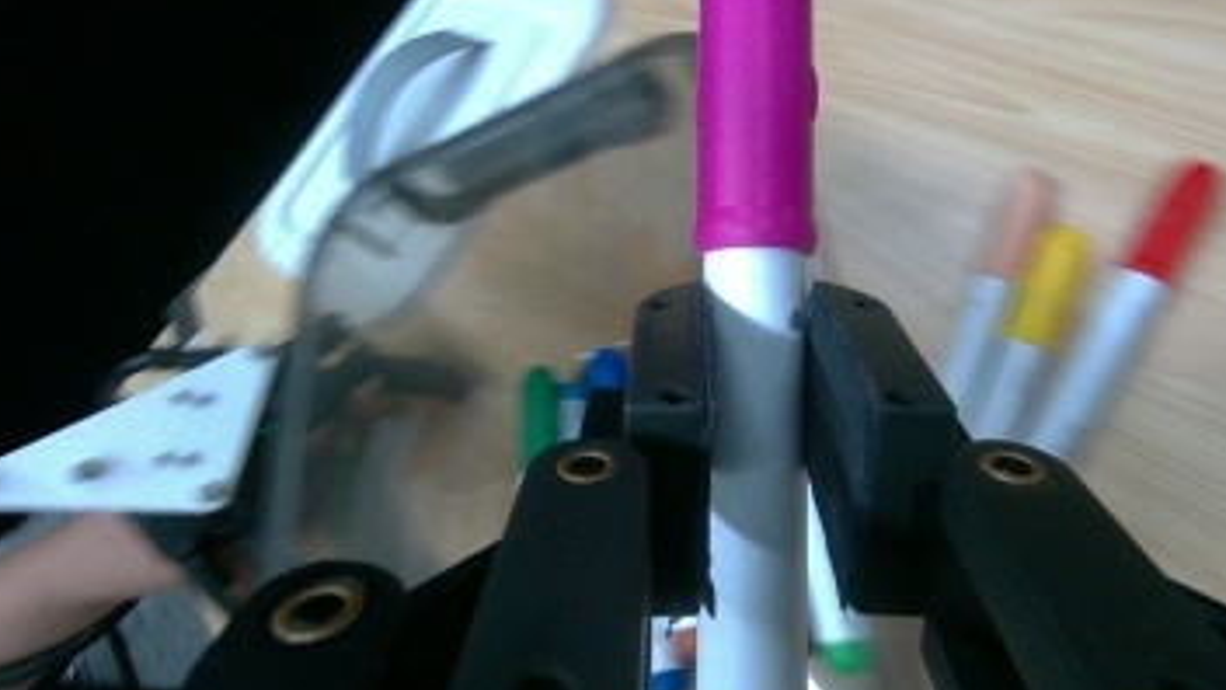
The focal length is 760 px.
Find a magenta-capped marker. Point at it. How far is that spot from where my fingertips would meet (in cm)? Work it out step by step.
Where the fingertips would meet: pixel (741, 360), depth: about 11.2 cm
Magenta-capped marker: pixel (757, 78), depth: about 10.0 cm
Ahead = object depth - fingertip depth = 10.0 - 11.2 = -1.2 cm
Right of the fingertips: about 0.1 cm
Down from the fingertips: about -3.8 cm
Total distance = sqrt(ahead^2 + right^2 + down^2) = sqrt((-1.2)^2 + 0.1^2 + (-3.8)^2) = 4.0 cm
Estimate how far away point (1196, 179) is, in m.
0.250
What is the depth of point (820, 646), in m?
0.247
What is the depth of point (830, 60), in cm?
34.9
